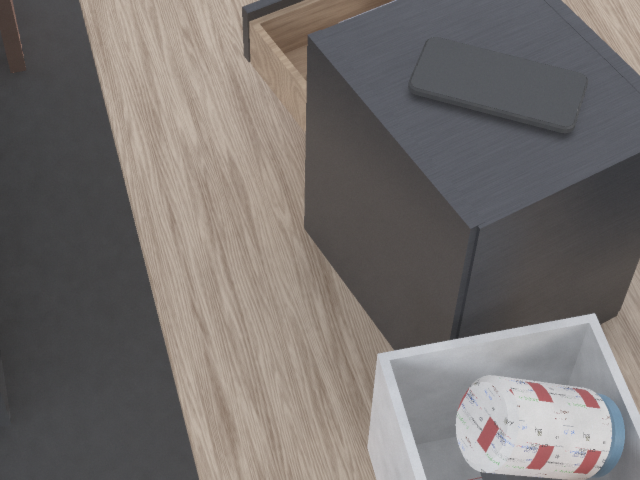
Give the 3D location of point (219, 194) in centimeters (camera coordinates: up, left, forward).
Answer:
(5.1, 11.3, 139.9)

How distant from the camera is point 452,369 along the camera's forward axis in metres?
1.11

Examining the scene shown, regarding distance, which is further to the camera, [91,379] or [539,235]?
[91,379]

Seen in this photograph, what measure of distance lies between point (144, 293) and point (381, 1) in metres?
0.86

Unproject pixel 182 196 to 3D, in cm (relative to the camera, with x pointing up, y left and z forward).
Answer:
(4.9, 15.5, 139.6)

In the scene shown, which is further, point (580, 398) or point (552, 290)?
point (552, 290)

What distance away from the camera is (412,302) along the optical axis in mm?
1181

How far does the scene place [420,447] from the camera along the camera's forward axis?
1.21 meters

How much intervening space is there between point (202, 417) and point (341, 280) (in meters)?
0.22

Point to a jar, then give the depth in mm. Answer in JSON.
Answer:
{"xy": [538, 429], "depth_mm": 979}

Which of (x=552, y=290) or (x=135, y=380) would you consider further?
(x=135, y=380)

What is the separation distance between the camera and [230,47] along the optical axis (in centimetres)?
154.4

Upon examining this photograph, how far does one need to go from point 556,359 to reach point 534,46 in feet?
0.94

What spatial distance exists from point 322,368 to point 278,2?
0.40 m

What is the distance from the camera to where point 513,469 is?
989 millimetres

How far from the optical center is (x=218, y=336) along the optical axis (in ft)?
4.21

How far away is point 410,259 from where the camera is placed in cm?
114.3

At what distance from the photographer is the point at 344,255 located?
1293mm
